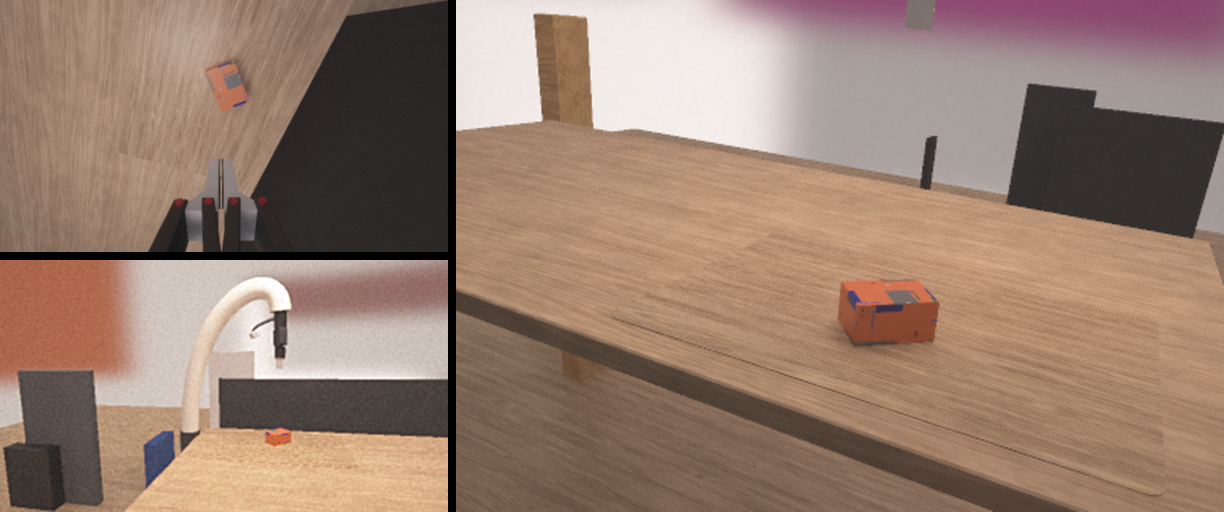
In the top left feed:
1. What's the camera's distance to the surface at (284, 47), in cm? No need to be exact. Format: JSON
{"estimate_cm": 38}
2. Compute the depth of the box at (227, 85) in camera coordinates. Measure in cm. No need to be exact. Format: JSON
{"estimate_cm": 37}
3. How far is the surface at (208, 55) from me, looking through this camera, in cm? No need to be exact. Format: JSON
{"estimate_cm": 39}
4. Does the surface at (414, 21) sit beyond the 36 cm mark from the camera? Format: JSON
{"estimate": true}
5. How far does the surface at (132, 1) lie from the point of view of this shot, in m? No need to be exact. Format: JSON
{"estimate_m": 0.35}
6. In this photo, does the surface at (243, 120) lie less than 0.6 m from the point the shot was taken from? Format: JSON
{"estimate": true}
